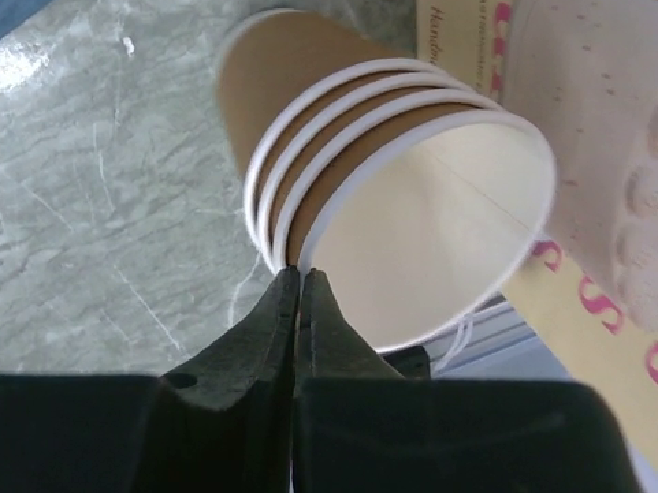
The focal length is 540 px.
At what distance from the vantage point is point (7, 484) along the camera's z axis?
1.18 inches

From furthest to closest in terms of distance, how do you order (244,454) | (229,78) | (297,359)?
(229,78) → (297,359) → (244,454)

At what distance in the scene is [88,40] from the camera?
8.38 inches

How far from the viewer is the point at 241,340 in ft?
0.310

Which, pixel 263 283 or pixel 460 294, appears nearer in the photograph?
pixel 460 294

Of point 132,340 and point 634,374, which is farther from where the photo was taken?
point 132,340

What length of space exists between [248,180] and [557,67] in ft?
0.360

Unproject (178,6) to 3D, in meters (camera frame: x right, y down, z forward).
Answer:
(-0.062, -0.099, 0.215)

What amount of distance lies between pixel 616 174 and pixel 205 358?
14.6cm

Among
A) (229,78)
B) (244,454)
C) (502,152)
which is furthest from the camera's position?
(229,78)

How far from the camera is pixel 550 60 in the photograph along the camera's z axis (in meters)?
0.179

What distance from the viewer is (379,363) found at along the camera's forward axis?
8.6 centimetres

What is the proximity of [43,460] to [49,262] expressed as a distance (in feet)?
0.921

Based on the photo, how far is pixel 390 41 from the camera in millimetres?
258

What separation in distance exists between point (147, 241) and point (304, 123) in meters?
0.169

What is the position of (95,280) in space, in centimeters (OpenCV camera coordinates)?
(-13.0, 1.9, 29.7)

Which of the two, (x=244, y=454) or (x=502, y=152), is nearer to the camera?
(x=244, y=454)

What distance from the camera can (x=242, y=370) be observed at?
0.264 ft

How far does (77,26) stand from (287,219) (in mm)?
136

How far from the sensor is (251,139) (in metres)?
0.171

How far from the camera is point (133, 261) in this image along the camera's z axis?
0.974ft

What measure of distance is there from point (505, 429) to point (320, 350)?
0.059m

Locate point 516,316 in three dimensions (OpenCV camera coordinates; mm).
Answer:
(162, 60, 471)
